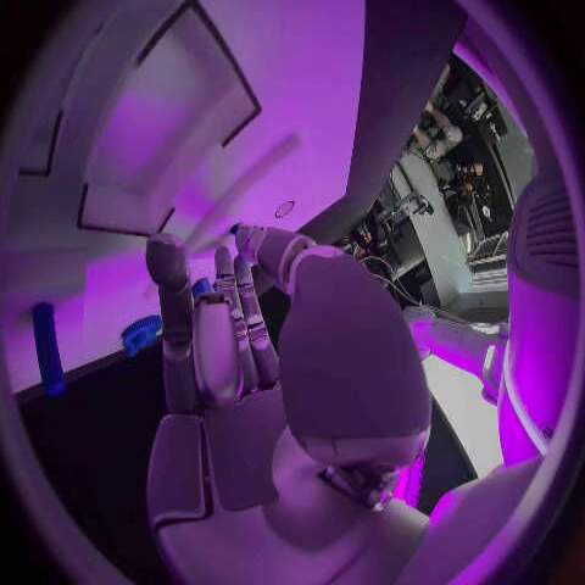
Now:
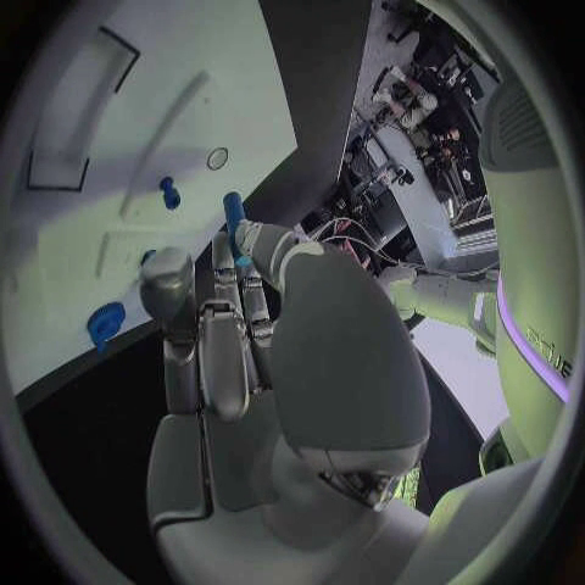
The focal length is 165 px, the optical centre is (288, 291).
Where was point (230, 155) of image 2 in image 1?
[295, 206]
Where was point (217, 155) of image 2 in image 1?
[285, 207]
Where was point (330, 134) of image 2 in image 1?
[373, 182]
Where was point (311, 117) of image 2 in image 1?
[363, 172]
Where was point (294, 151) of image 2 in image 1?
[341, 197]
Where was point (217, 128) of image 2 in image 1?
[291, 184]
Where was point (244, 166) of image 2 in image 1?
[300, 212]
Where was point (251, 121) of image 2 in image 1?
[318, 177]
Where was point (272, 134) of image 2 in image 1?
[330, 187]
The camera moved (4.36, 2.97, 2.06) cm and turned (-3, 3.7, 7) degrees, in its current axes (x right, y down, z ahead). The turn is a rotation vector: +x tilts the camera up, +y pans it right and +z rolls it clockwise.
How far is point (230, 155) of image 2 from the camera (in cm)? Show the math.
Match in image 1: (295, 206)
Lens distortion: too large to triangulate
Estimated depth ~ 13.9 cm
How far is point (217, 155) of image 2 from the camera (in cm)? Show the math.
Match in image 1: (285, 207)
Lens distortion: too large to triangulate
Estimated depth ~ 12.6 cm
